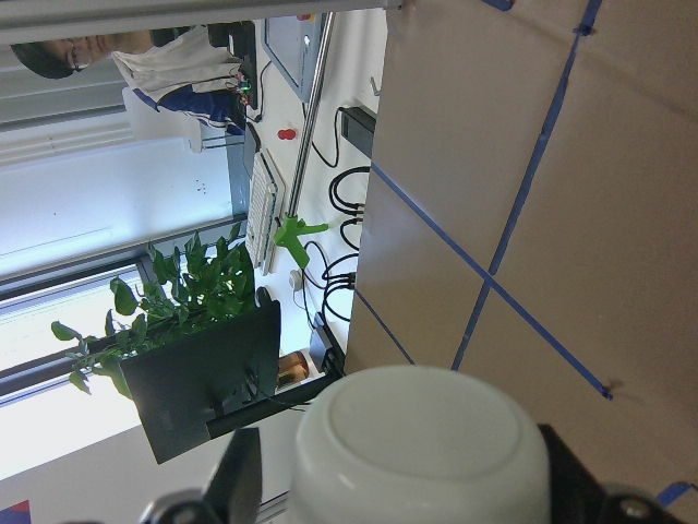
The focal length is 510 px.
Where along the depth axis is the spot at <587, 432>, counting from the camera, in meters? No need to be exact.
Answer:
Roughly 0.48 meters from the viewpoint.
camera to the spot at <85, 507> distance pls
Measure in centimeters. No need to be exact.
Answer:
Maybe 223 centimeters.
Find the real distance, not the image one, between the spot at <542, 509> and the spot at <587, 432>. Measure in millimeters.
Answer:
approx 423 millimeters
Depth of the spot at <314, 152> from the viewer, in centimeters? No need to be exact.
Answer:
Roughly 98 centimeters from the viewpoint.
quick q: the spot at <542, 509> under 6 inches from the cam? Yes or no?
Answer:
yes
